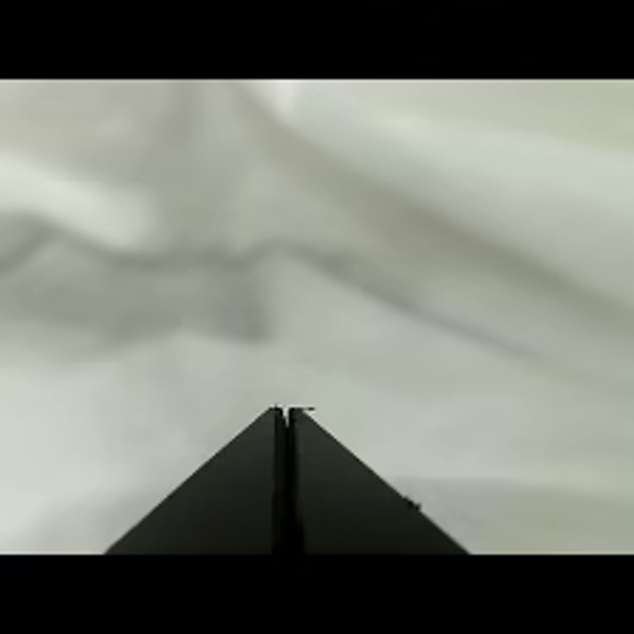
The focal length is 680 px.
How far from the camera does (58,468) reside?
0.220 m

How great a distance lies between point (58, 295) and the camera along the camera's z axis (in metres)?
0.209

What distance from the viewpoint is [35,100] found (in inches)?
7.68

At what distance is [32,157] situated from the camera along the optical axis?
0.653ft

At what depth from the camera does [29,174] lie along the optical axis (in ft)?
0.657

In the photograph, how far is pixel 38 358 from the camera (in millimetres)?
211

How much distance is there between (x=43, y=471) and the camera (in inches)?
8.64

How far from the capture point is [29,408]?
214 millimetres

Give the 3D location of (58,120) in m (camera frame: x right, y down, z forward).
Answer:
(-0.070, -0.061, 0.199)

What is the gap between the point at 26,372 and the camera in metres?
0.211

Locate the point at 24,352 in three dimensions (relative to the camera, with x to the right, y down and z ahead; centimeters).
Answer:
(-8.4, 0.8, 20.9)
